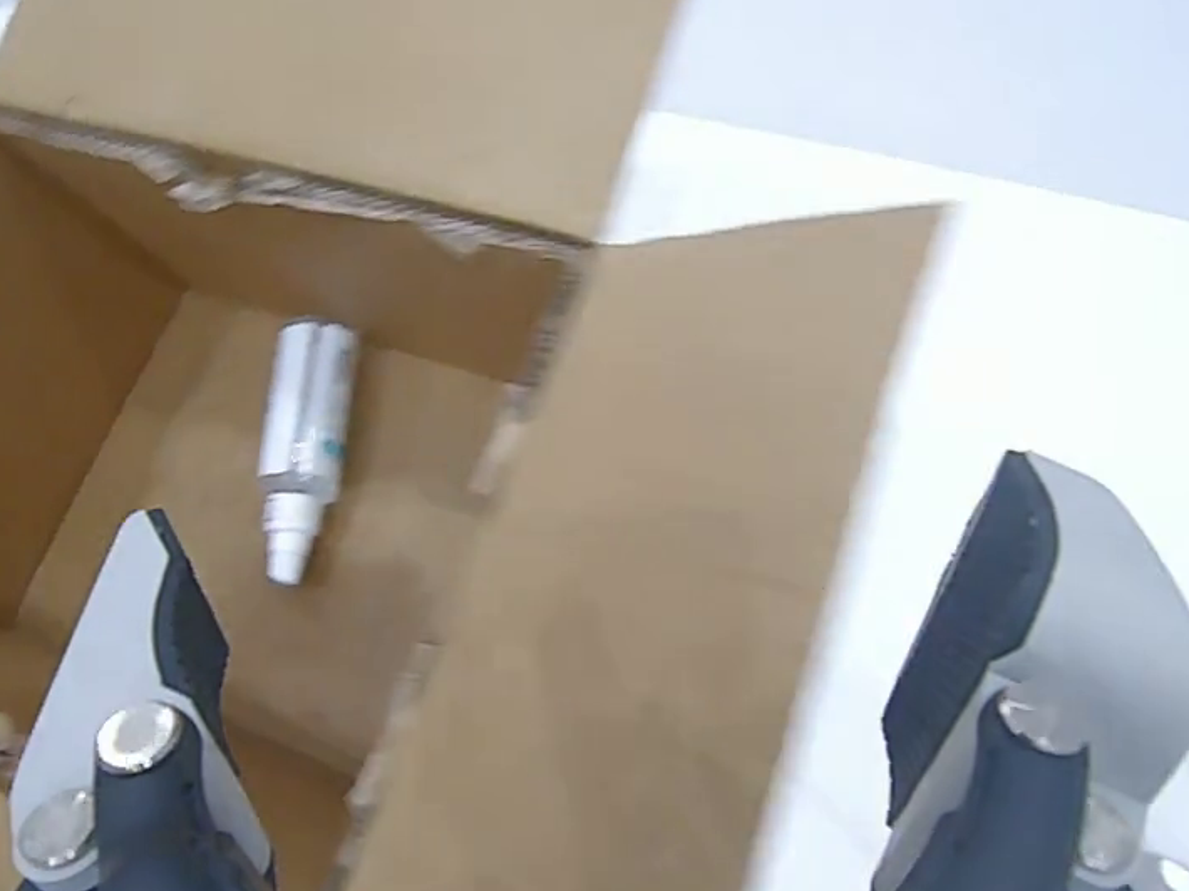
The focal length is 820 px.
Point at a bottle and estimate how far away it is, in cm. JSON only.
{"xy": [310, 375], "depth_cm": 42.1}
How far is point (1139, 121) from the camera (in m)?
1.151
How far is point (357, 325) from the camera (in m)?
0.425
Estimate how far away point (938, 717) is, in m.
0.086
